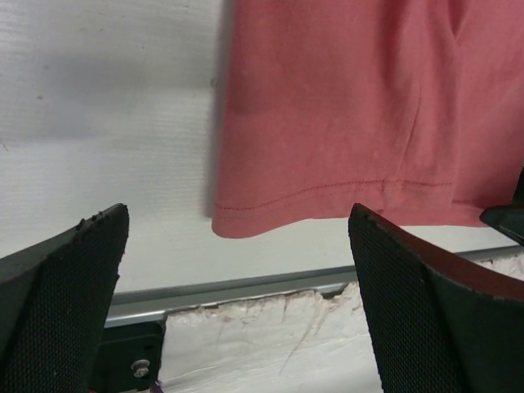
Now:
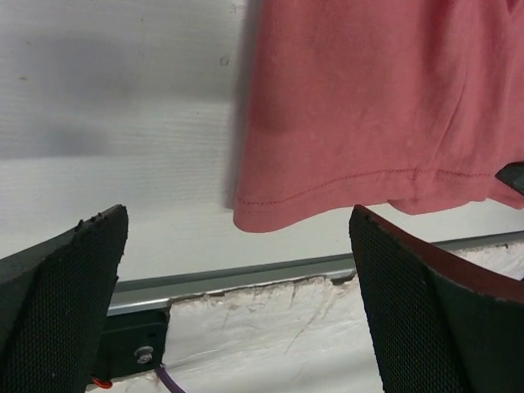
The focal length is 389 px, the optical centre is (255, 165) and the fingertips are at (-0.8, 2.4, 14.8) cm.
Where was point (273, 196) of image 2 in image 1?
[248, 202]
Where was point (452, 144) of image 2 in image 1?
[415, 155]
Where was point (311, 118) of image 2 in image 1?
[282, 128]
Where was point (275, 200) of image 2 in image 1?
[250, 206]
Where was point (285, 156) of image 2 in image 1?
[258, 163]
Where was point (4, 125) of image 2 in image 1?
[20, 139]
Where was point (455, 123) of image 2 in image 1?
[416, 135]
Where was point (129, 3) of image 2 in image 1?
[132, 33]
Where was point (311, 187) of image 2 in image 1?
[284, 195]
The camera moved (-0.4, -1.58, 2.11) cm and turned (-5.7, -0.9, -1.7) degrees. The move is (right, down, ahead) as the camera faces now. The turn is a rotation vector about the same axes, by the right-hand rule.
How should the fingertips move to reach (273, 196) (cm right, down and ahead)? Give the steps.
In image 1: (248, 202)
Lens distortion: small
With the camera's turn undone = (248, 202) rotated by (5.7, 0.9, 1.7) degrees = (254, 163)
Shift in y = 163 - 196 = -33 px
Pixels from centre = 163 - 165 = -2 px
Depth = (focal length × move down - pixels from centre × move ahead) / shift = (389 × (-1.58) - (-2) × 2.11) / (-33) = (-614.62 - (-4.22)) / (-33) = -610.4 / (-33) = 18.5 cm
Right of the camera = (x - centre x) × depth / focal length = (273 - 255) × 18.5 / 389 = 0.9 cm
Down from the camera = (y - centre y) × depth / focal length = (196 - 165) × 18.5 / 389 = 1.5 cm
Offset = (right, down, depth) - fingertips = (0.9, 1.5, 18.5) - (-0.8, 2.4, 14.8) = (1.7, -0.9, 3.7) cm
Between the fingers? no
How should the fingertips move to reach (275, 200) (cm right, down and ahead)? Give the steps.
In image 1: (250, 206)
Lens distortion: small
With the camera's turn undone = (250, 206) rotated by (5.7, 0.9, 1.7) degrees = (255, 167)
Shift in y = 167 - 200 = -33 px
Pixels from centre = 167 - 165 = 2 px
Depth = (focal length × move down - pixels from centre × move ahead) / shift = (389 × (-1.58) - 2 × 2.11) / (-33) = (-614.62 - 4.22) / (-33) = -618.84 / (-33) = 18.8 cm
Right of the camera = (x - centre x) × depth / focal length = (275 - 255) × 18.8 / 389 = 1.0 cm
Down from the camera = (y - centre y) × depth / focal length = (200 - 165) × 18.8 / 389 = 1.7 cm
Offset = (right, down, depth) - fingertips = (1.0, 1.7, 18.8) - (-0.8, 2.4, 14.8) = (1.8, -0.7, 4.0) cm
Between the fingers? no
